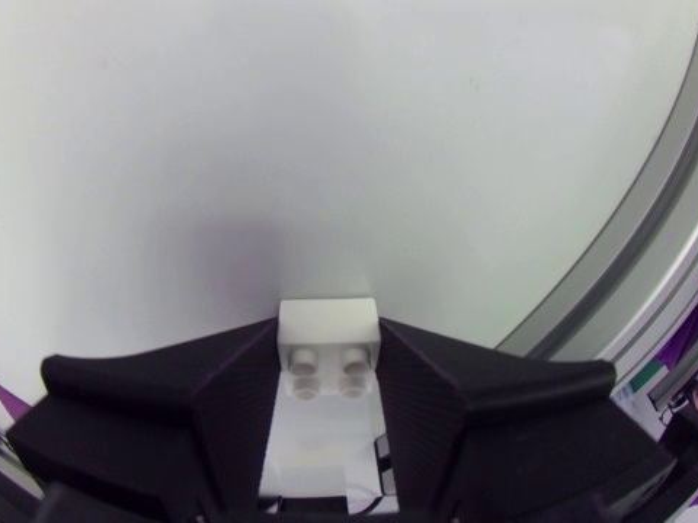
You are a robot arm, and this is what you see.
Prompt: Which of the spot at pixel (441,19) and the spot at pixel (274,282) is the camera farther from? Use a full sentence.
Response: Measured from the camera, the farther of the spot at pixel (441,19) and the spot at pixel (274,282) is the spot at pixel (274,282).

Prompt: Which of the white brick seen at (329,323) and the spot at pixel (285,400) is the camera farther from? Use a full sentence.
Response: Measured from the camera, the farther of the white brick seen at (329,323) and the spot at pixel (285,400) is the spot at pixel (285,400).

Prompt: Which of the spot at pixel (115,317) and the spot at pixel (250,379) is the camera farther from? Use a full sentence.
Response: Measured from the camera, the farther of the spot at pixel (115,317) and the spot at pixel (250,379) is the spot at pixel (115,317).

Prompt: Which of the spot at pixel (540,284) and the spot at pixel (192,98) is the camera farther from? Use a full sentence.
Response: Measured from the camera, the farther of the spot at pixel (540,284) and the spot at pixel (192,98) is the spot at pixel (540,284).

